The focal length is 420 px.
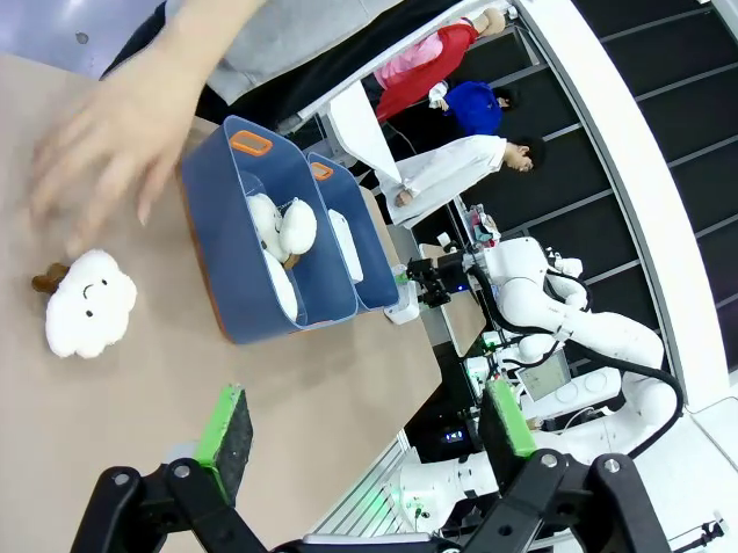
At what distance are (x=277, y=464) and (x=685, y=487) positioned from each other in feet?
10.69

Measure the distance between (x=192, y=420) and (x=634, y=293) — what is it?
468.0cm

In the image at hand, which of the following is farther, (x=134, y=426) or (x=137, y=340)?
(x=137, y=340)

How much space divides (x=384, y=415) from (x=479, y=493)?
1.240 feet

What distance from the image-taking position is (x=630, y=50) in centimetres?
352.3

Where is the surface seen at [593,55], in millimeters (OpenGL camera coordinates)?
(2502, 2479, -3768)

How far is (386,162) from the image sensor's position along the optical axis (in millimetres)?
1657

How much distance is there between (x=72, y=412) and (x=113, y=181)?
0.19 metres

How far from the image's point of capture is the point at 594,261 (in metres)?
4.14

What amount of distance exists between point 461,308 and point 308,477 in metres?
1.84

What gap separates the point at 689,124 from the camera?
3.34m

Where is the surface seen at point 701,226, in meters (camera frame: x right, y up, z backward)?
(3.483, 0.536, -3.410)

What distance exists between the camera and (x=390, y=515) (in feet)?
2.94

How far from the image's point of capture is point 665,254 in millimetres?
3633

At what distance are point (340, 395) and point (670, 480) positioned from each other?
3.25 metres

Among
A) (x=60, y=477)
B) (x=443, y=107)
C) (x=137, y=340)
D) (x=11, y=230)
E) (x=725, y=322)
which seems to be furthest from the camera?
(x=725, y=322)

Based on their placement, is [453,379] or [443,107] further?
[443,107]

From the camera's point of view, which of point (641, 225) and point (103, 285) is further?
point (641, 225)

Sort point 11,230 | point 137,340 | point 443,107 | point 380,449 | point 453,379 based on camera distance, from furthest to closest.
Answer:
point 443,107 → point 453,379 → point 380,449 → point 137,340 → point 11,230

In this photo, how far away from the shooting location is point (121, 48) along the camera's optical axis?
1.62 meters

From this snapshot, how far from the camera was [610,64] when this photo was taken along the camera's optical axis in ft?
12.11

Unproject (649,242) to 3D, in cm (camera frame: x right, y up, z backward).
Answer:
(292.5, 36.1, -371.1)

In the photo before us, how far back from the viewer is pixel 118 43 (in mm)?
1611
